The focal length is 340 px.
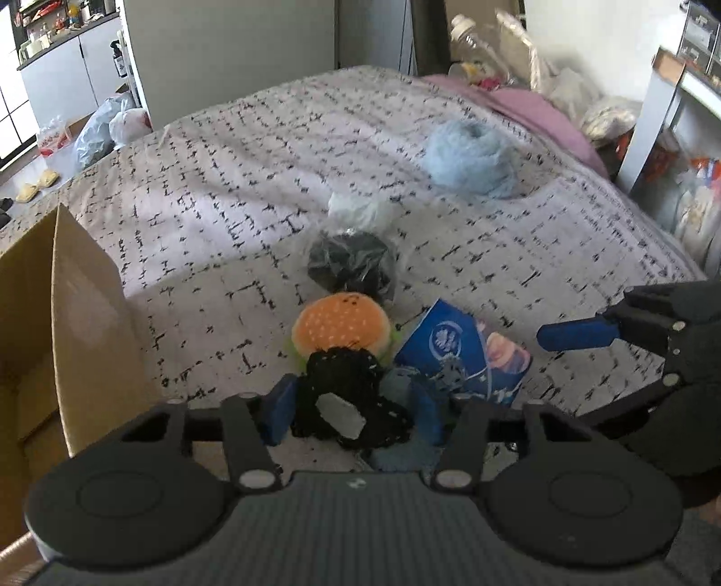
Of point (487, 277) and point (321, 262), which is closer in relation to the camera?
point (321, 262)

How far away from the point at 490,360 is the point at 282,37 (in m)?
1.60

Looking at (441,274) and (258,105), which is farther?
(258,105)

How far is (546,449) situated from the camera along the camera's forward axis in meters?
0.06

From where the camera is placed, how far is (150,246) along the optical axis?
279 millimetres

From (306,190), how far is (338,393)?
0.23 metres

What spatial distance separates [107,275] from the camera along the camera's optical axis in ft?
0.61

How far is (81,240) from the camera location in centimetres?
16.6

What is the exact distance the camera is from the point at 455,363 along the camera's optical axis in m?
0.18

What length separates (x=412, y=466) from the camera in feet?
0.51

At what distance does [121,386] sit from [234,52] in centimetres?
151.9

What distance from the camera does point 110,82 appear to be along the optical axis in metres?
1.49

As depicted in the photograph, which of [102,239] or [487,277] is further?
[102,239]

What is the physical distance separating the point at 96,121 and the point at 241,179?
1449 millimetres

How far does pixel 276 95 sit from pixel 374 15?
1060 mm

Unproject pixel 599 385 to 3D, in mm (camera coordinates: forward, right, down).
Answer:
(197, 180, 62)

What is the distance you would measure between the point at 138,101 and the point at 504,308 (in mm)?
1683

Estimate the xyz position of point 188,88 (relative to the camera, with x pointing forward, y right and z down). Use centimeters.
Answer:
(107.8, -71.3, -90.3)

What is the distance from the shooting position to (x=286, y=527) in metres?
0.05

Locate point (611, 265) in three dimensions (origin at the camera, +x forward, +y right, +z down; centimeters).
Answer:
(26.5, 25.5, -3.6)

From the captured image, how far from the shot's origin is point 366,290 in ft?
0.67

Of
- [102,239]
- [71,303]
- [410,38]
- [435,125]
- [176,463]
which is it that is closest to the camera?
[176,463]

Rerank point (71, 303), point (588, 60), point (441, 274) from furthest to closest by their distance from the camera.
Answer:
point (588, 60), point (441, 274), point (71, 303)
